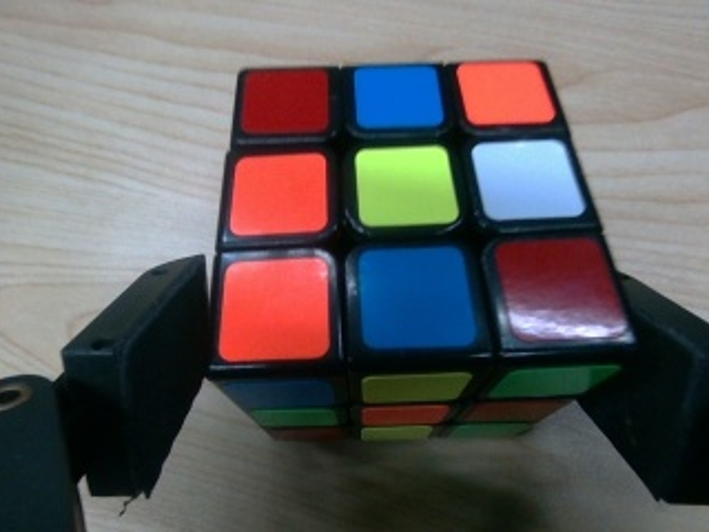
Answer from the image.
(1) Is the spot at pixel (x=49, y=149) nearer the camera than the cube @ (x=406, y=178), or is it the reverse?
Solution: The closer one is the cube @ (x=406, y=178).
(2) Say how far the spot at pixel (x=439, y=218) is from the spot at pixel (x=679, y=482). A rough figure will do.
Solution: They're about 46mm apart.
